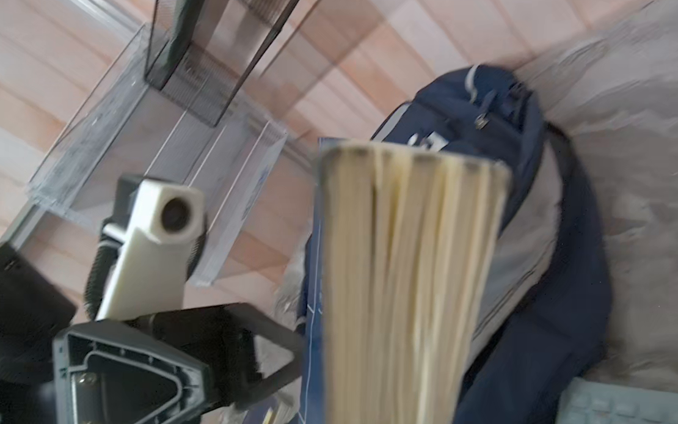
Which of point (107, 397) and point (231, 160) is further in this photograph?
point (231, 160)

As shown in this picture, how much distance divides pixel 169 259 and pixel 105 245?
0.04 metres

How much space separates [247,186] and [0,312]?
22.24 inches

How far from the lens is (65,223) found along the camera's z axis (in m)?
0.76

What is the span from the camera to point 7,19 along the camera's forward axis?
77.7 cm

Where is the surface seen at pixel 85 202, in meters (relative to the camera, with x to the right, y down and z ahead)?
(-0.420, -0.012, 0.723)

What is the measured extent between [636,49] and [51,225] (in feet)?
2.87

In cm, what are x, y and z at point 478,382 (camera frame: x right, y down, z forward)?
(8.8, 10.1, 24.5)

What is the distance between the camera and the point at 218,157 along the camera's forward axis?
0.79 meters

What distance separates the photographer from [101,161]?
73.5cm

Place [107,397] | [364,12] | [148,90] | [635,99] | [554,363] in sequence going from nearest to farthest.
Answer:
1. [107,397]
2. [554,363]
3. [635,99]
4. [364,12]
5. [148,90]

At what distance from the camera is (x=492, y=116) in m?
0.40

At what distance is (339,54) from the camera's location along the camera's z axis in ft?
2.28

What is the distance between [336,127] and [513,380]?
2.223 ft

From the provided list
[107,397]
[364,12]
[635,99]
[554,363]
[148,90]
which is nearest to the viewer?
[107,397]

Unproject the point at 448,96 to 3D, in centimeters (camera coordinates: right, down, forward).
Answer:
(13.1, -12.7, 49.0)

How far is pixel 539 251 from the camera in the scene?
0.26 m

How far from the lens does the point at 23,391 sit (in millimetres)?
267

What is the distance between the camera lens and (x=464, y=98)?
0.46 metres

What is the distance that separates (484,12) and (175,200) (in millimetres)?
449

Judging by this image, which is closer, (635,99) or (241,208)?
(635,99)

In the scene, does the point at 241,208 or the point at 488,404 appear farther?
the point at 241,208

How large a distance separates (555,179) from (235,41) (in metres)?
0.66
